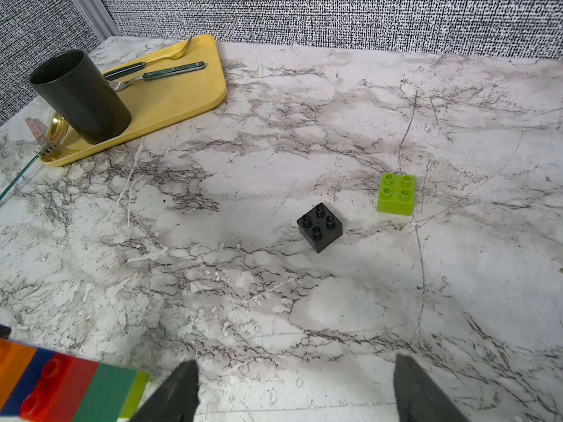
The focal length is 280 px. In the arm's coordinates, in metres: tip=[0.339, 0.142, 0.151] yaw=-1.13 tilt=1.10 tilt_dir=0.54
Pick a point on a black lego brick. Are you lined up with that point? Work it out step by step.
Black lego brick: at (319, 224)
Spot straight below the gripper: (330, 411)
Gap right in the picture ≈ -0.001 m
Gap up in the picture ≈ 0.142 m
Picture right, in the arm's axes = (cos(yaw), sin(yaw)) = (cos(-1.13), sin(-1.13)) = (0.427, -0.904)
Picture up, in the arm's axes = (-sin(yaw), cos(yaw)) = (0.904, 0.427)
Move = gap right · picture right + gap up · picture up = -0.001 · (0.427, -0.904) + 0.142 · (0.904, 0.427) = (0.128, 0.062) m
New position = tip + move = (0.339, 0.142) + (0.128, 0.062) = (0.467, 0.204) m
Distance to move = √(0.128² + 0.062²) = 0.142 m
Lined up (within 0.02 m)? 0.142 ≥ 0.02, so no
